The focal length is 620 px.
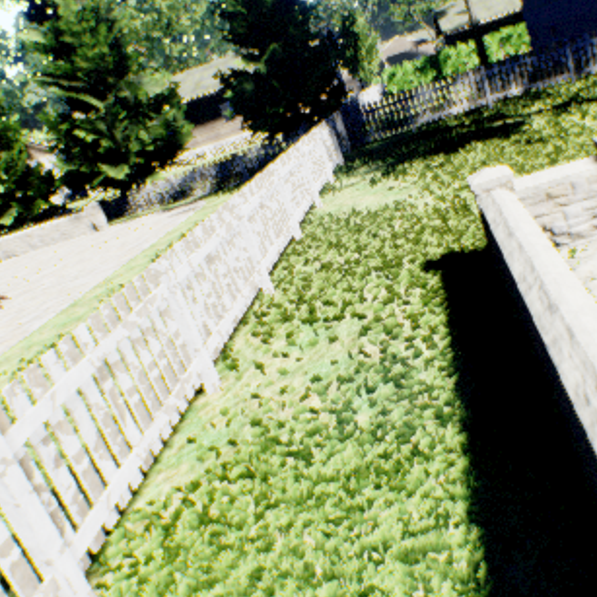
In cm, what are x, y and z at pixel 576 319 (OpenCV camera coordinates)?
(147, 11, 314)

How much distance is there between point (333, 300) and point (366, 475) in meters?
3.51

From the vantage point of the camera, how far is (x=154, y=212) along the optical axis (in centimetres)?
2325

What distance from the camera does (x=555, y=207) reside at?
6196mm

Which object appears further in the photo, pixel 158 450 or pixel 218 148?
pixel 218 148

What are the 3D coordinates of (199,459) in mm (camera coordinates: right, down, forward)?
(-767, 1284, 5132)

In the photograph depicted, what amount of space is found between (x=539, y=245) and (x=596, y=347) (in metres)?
1.68

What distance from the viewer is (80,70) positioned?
24.1 m

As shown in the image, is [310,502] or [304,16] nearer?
[310,502]

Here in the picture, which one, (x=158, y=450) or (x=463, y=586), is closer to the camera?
(x=463, y=586)

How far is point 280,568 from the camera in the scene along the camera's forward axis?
358cm

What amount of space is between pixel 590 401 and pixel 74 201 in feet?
183

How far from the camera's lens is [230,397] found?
6060 millimetres

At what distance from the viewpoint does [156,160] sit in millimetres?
26309

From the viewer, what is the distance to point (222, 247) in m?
7.71

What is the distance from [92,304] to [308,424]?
331 inches

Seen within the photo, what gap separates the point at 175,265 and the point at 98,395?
200cm

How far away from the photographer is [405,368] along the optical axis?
514 cm

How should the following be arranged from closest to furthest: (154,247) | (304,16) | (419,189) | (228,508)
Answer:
(228,508) < (419,189) < (154,247) < (304,16)

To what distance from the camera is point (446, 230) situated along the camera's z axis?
8515mm

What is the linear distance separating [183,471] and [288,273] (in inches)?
182

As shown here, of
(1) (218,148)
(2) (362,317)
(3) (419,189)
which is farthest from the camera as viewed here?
(1) (218,148)

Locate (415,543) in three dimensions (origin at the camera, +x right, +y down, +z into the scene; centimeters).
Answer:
(64, 131, 334)
